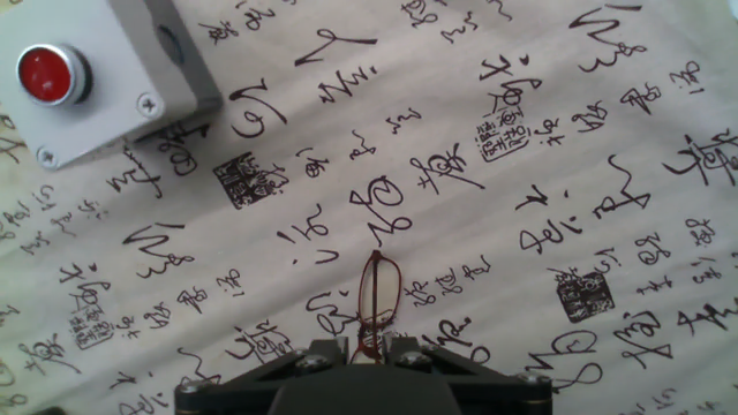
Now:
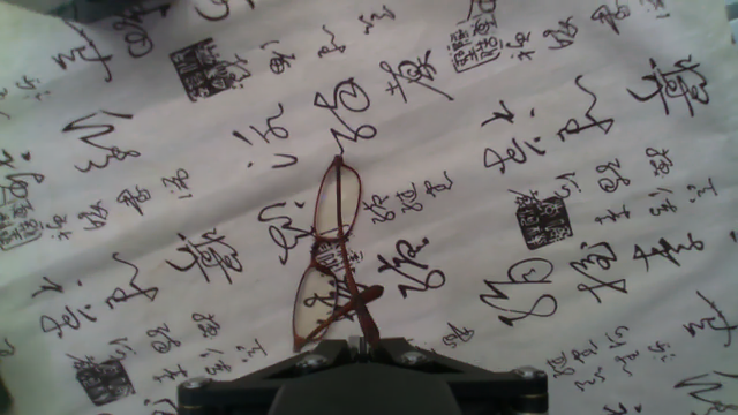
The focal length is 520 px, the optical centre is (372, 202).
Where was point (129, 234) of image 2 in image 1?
[191, 330]
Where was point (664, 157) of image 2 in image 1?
[706, 227]
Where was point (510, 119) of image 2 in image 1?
[544, 201]
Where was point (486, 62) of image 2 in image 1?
[515, 150]
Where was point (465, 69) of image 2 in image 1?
[494, 158]
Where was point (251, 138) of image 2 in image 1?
[294, 237]
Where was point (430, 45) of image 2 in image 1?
[458, 139]
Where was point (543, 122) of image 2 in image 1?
[578, 202]
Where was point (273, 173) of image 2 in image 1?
[317, 268]
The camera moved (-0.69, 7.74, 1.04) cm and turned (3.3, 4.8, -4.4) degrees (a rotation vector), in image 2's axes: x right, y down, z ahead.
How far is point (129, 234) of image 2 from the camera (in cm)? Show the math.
Match in image 1: (191, 330)
Lens distortion: small
Corrected for the turn = (191, 330) rotated by (-3.3, -4.8, 4.4) degrees = (126, 350)
Disparity in y = 350 - 234 = 116 px
Pixels from centre = 350 - 202 = 148 px
Depth = (focal length * move down - pixels from centre * move ahead) / disparity = (520 * 7.74 - 148 * 1.04) / 116 = (4024.8 - 153.92) / 116 = 3870.88 / 116 = 33.4 cm
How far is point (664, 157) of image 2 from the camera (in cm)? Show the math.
Match in image 1: (706, 227)
Lens distortion: small
Corrected for the turn = (706, 227) rotated by (-3.3, -4.8, 4.4) degrees = (645, 278)
Disparity in y = 278 - 157 = 121 px
Pixels from centre = 278 - 202 = 76 px
Depth = (focal length * move down - pixels from centre * move ahead) / disparity = (520 * 7.74 - 76 * 1.04) / 121 = (4024.8 - 79.04) / 121 = 3945.76 / 121 = 32.6 cm
